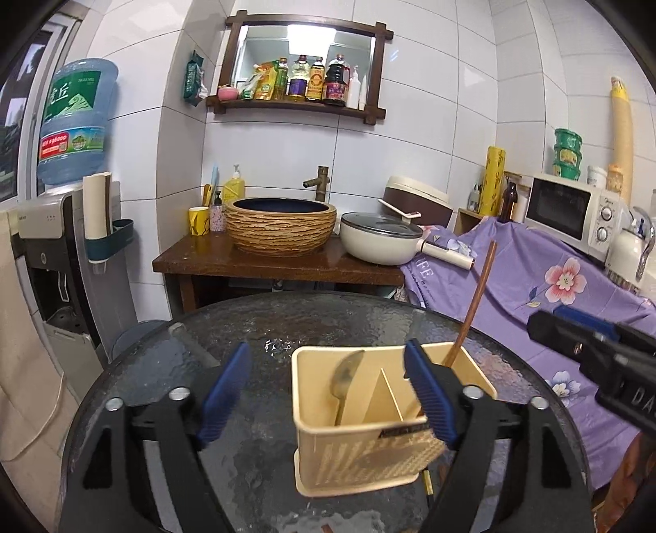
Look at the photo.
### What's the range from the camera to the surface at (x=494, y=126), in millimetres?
About 990 millimetres.

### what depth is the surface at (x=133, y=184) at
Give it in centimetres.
About 58.5 centimetres.

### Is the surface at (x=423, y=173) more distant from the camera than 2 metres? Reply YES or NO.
NO.

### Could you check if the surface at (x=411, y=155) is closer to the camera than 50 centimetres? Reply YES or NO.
NO.

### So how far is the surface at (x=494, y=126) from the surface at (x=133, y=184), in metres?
About 1.692 metres.

